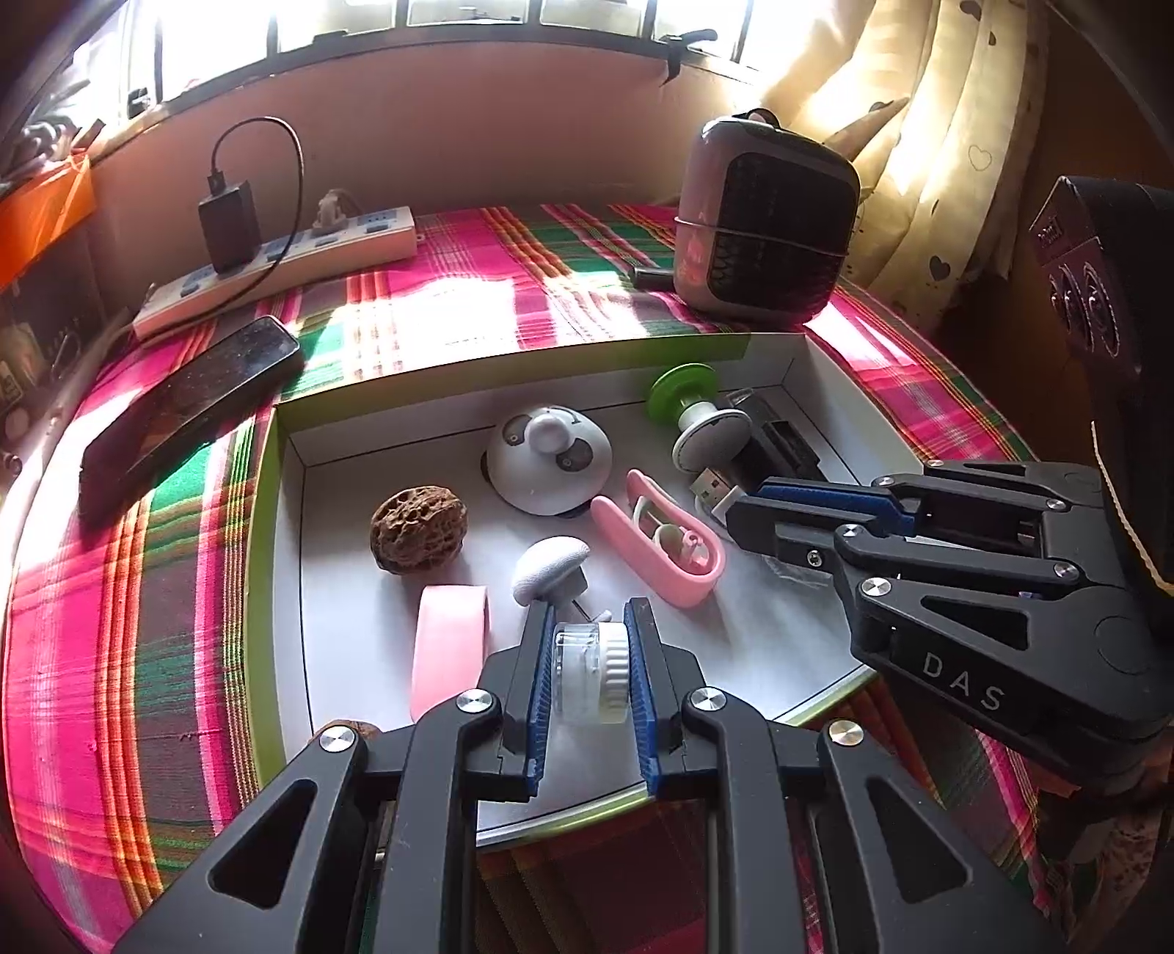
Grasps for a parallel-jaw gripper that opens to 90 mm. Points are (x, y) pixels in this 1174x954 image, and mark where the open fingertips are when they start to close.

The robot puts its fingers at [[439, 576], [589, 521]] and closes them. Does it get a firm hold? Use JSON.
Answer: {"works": false, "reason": "finger_hits_object"}

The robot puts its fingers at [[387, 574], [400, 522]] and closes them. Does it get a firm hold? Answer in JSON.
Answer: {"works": false, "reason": "finger_hits_object"}

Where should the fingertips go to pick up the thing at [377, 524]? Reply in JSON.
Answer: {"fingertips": [[351, 579], [500, 524]]}

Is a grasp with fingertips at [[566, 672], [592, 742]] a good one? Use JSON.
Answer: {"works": false, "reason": "misses"}

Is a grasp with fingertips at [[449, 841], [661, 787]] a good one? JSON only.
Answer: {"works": true}

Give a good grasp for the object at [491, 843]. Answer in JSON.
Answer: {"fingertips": [[540, 774], [574, 864]]}

